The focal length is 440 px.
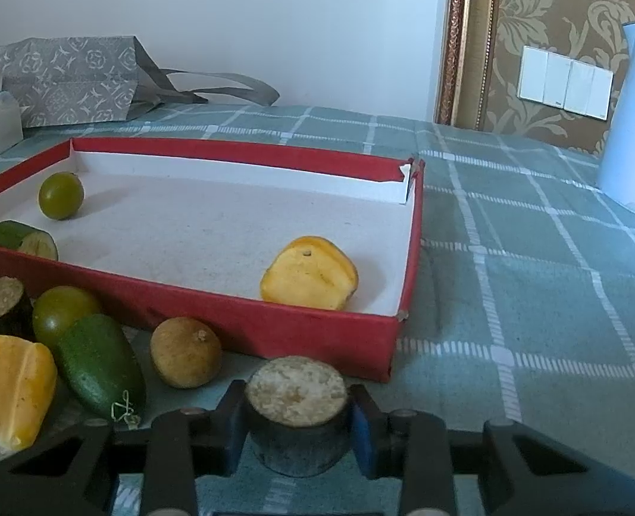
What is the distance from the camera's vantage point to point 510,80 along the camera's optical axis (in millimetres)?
638

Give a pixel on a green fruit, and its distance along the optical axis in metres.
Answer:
(100, 365), 0.147 metres

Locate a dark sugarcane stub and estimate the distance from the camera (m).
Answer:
[297, 399], 0.122 m

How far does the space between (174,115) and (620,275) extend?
555mm

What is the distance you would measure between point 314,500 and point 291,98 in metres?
0.764

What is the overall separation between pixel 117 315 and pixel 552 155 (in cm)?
56.7

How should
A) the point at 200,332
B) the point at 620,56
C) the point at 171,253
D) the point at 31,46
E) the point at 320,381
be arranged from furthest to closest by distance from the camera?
the point at 620,56
the point at 31,46
the point at 171,253
the point at 200,332
the point at 320,381

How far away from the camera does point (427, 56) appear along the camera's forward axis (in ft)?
2.370

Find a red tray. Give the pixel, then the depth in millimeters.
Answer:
[169, 289], 177 millimeters

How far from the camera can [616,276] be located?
0.281 metres

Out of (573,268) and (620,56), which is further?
(620,56)

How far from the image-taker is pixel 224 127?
1.685 ft

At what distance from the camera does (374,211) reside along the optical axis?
0.323m

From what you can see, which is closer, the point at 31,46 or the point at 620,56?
the point at 31,46

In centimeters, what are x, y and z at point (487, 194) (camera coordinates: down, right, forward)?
(-6.0, 15.7, 38.8)

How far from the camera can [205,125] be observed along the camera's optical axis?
1.724ft

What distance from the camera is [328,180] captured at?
0.341 meters

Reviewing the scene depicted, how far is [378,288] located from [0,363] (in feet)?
0.614

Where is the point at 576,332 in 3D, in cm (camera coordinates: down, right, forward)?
(4.0, 14.9, 22.2)

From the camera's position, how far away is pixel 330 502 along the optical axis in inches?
5.14
